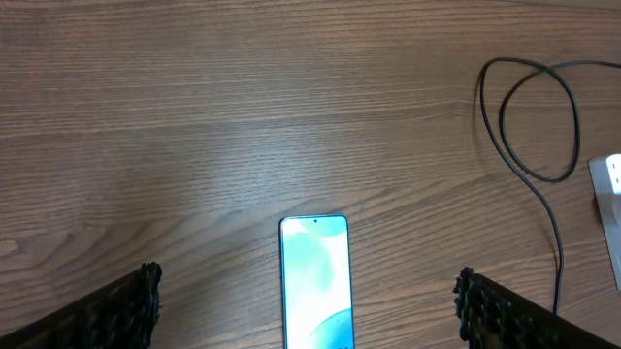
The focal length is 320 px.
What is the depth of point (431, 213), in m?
0.392
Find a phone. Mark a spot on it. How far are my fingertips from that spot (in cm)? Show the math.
Where the fingertips would meet: pixel (308, 286), depth ≈ 9.5 cm
Phone: pixel (317, 304), depth ≈ 32.9 cm
Forward = object depth − fingertip depth = 32.9 − 9.5 = 23.4 cm
Right of the fingertips ≈ 0.8 cm
Down from the fingertips ≈ 10.2 cm
Distance = √(forward² + right² + down²) = √(23.4² + 0.8² + 10.2²) = 25.5 cm
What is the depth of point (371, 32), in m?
0.396
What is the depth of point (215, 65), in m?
0.333
